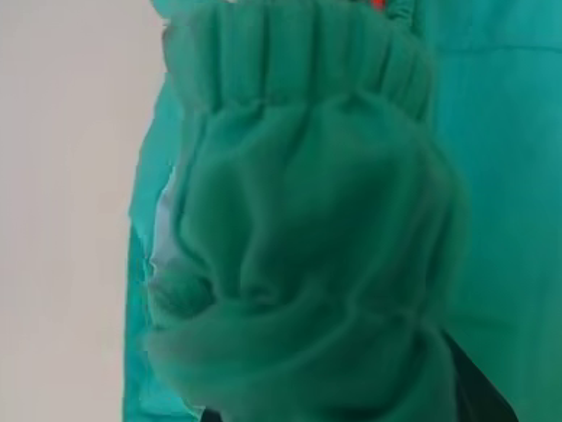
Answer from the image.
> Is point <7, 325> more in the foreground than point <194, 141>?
nope
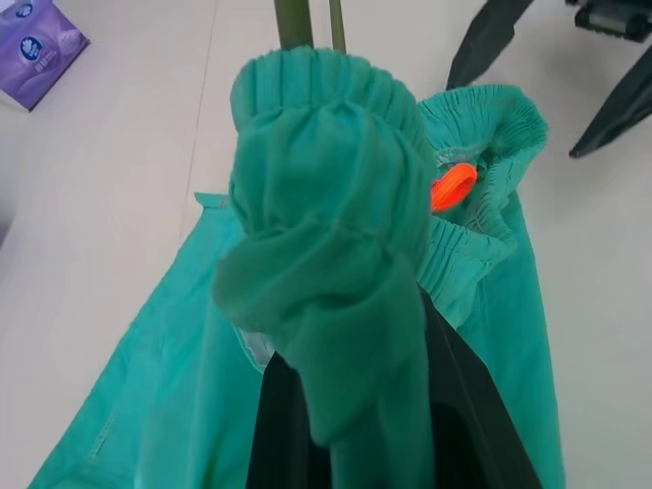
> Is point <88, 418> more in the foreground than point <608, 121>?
nope
